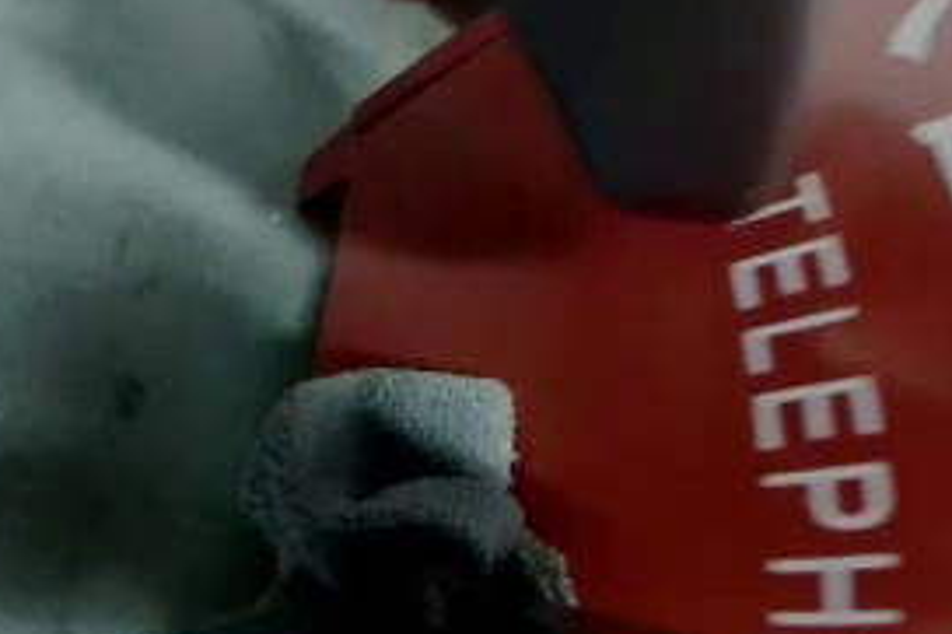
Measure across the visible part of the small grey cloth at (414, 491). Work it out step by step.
Actual span ~ 6.0 cm
Edges: (251, 512), (508, 480)
Span in the image = sqrt((508 - 251)**2 + (512 - 480)**2) = 259 px
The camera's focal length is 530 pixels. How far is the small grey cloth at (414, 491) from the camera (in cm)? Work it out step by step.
Depth = focal length * actual span / span in the image = 530 * 6.0 / 259 = 12.3 cm
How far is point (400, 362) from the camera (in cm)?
15.3
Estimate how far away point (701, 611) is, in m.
0.077
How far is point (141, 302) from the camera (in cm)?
18.5
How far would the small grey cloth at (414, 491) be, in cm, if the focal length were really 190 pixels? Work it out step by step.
Depth = focal length * actual span / span in the image = 190 * 6.0 / 259 = 4.4 cm
